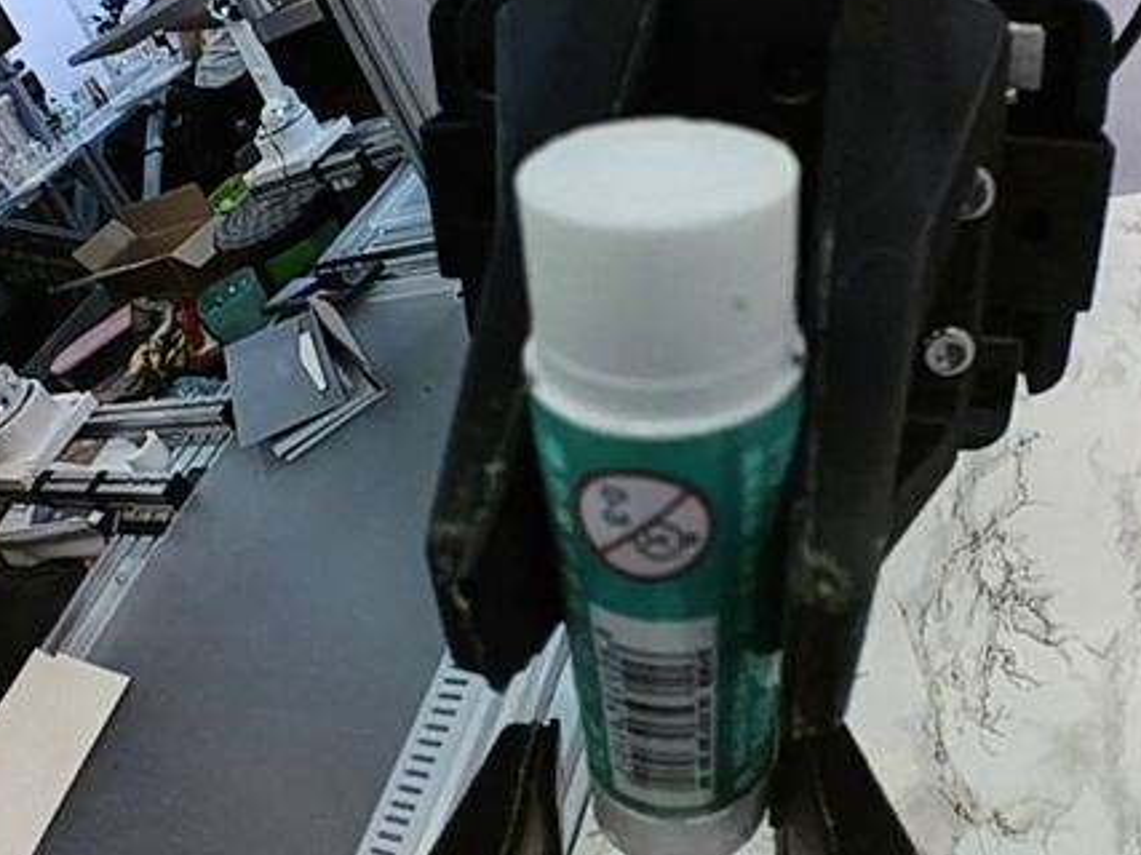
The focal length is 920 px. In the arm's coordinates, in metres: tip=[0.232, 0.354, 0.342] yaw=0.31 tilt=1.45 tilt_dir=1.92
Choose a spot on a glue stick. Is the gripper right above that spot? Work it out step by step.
Glue stick: at (661, 225)
Spot straight below the gripper: (640, 761)
Error right in the image ≈ 0.023 m
Error up in the image ≈ -0.005 m (measured in the arm's xy plane; from this camera angle, the point appears above the landing spot)
Image right, in the arm's axes = (cos(yaw), sin(yaw)) = (cos(0.31), sin(0.31)) = (0.952, 0.305)
Image up, in the arm's axes = (-sin(yaw), cos(yaw)) = (-0.305, 0.952)
Move = error right * image right + error up * image up = 0.023 * (0.952, 0.305) + (-0.005) * (-0.305, 0.952) = (0.023, 0.002) m
New position = tip + move = (0.232, 0.354) + (0.023, 0.002) = (0.255, 0.356) m
Distance to move = sqrt(0.023^2 + 0.002^2) = 0.023 m
Lined up (within 0.02 m)? 0.023 >= 0.02, so no
